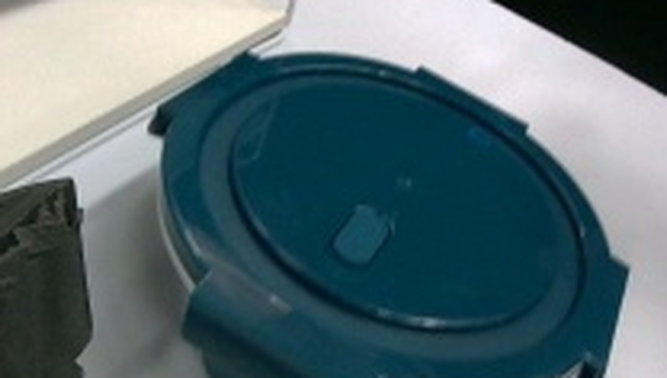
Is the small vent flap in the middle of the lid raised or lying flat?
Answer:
The small vent flap is lying flat.
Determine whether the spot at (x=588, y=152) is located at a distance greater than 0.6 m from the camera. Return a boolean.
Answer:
False
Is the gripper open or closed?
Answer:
Can't tell, no gripper is visible
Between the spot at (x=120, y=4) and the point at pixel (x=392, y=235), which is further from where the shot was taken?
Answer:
spot at (x=120, y=4)
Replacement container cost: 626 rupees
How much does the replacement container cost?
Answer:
The replacement container costs 626 rupees.
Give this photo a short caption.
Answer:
Food container on a white table
